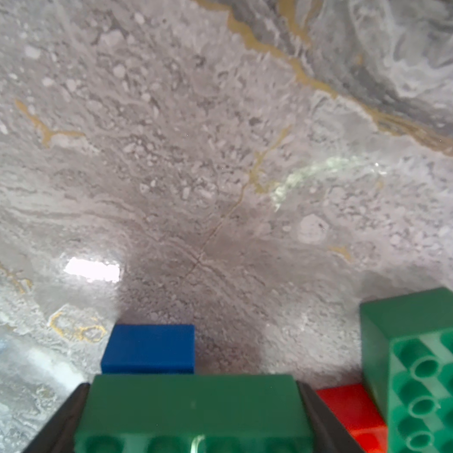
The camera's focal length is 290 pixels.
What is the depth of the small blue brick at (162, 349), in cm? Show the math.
Actual size ≈ 3.1 cm
Opposite edges: (105, 349), (194, 349)
Apparent size = 194 − 105 = 89 px
Distance from the camera = focal length × actual size ÷ apparent size = 290 × 3.1 ÷ 89 = 10.1 cm
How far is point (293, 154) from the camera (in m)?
0.09
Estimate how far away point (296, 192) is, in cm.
9.5
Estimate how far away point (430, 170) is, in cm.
9.2
